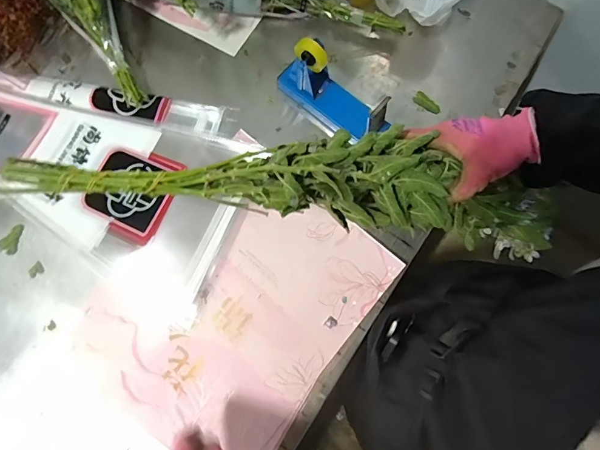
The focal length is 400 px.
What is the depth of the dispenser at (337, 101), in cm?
62.5
